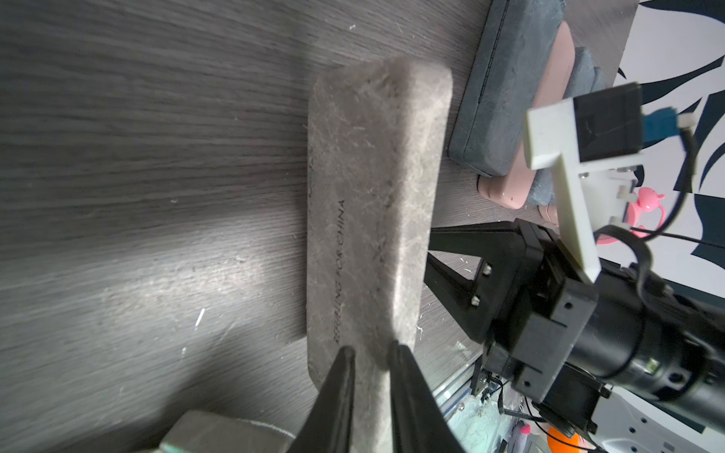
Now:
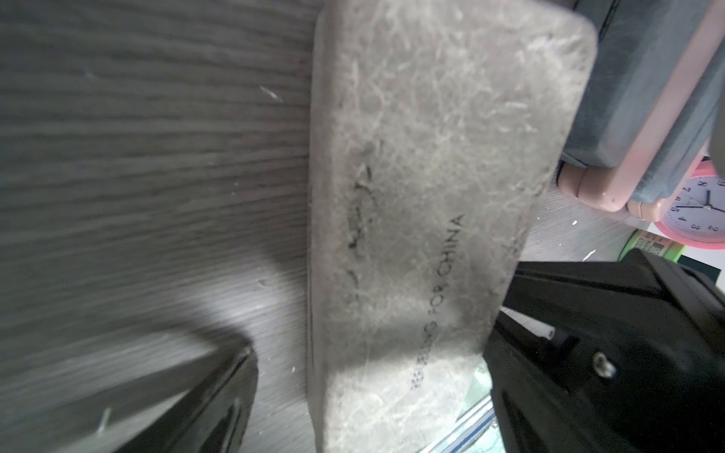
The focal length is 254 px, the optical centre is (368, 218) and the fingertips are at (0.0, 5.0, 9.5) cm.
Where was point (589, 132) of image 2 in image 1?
[479, 152]
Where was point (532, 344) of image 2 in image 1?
[465, 284]
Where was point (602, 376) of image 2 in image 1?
[483, 271]
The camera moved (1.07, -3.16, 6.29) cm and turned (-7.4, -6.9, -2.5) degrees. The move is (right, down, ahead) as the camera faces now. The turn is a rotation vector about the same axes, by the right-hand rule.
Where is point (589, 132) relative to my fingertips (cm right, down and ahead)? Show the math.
In image 1: (479, 152)
Lens distortion: small
With the camera's turn undone = (479, 152) rotated by (7.4, 6.9, 2.5) degrees = (528, 116)
Disparity in x = 528 - 589 = -61 px
Pixels from centre = 528 - 368 = 160 px
Depth = (focal length × move right - pixels from centre × move ahead) / disparity = (254 × 1.07 - 160 × 6.29) / (-61) = (271.78 - 1006.4) / (-61) = -734.62 / (-61) = 12.0 cm
Right of the camera ≈ 10.4 cm
Down from the camera ≈ -3.8 cm
From the fingertips = (right, down, depth) - fingertips = (10.4, -3.8, 12.0) - (0.0, 5.0, 9.5) = (10.4, -8.8, 2.5) cm
Between the fingers? no
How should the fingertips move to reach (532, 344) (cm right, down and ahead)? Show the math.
In image 1: (465, 284)
Lens distortion: small
With the camera's turn undone = (465, 284) rotated by (7.4, 6.9, 2.5) degrees = (496, 257)
Disparity in y = 257 - 344 = -87 px
Pixels from centre = 257 - 218 = 39 px
Depth = (focal length × move down - pixels from centre × move ahead) / disparity = (254 × (-3.16) - 39 × 6.29) / (-87) = (-802.64 - 245.31) / (-87) = -1047.95 / (-87) = 12.0 cm
Right of the camera ≈ 7.7 cm
Down from the camera ≈ 5.7 cm
From the fingertips = (right, down, depth) - fingertips = (7.7, 5.7, 12.0) - (0.0, 5.0, 9.5) = (7.7, 0.7, 2.5) cm
Between the fingers? no
